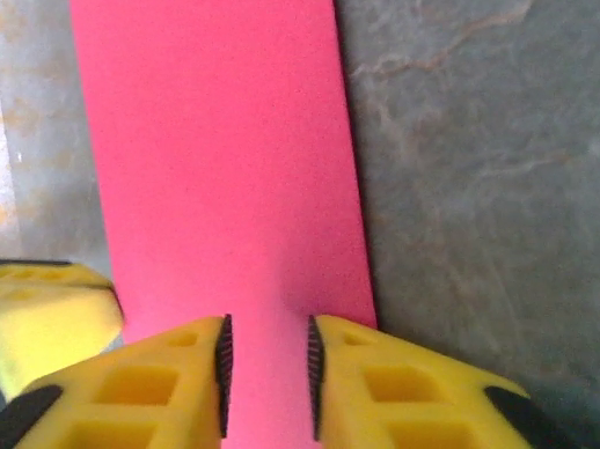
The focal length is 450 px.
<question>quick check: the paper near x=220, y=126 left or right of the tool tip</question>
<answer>Left</answer>
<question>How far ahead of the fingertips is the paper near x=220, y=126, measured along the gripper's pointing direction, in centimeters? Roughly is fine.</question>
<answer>3 cm</answer>
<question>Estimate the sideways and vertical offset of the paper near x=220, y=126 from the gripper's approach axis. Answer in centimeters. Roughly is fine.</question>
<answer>Left 1 cm and up 3 cm</answer>
